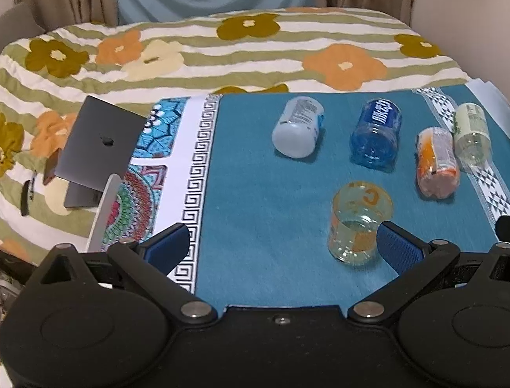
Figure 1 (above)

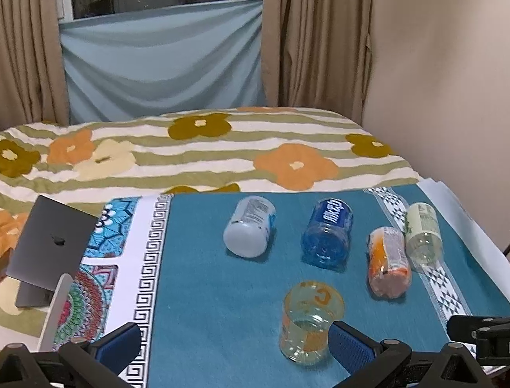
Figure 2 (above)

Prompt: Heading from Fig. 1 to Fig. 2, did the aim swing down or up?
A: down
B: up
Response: B

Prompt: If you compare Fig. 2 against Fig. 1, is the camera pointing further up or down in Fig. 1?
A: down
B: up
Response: A

